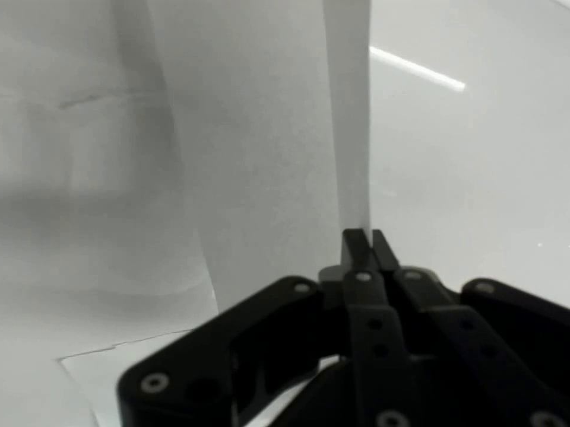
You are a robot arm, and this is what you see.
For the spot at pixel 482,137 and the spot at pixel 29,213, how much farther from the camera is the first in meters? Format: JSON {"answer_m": 0.051}
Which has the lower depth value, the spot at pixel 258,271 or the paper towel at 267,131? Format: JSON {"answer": "paper towel at 267,131"}
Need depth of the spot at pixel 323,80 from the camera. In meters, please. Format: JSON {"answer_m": 0.254}
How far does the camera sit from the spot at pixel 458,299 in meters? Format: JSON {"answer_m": 0.123}
